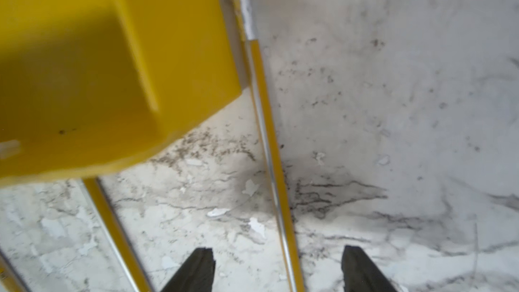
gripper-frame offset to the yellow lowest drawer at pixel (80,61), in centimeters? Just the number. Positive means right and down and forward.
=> (-8.7, -6.4, 4.6)
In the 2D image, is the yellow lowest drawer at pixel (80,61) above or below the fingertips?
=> above
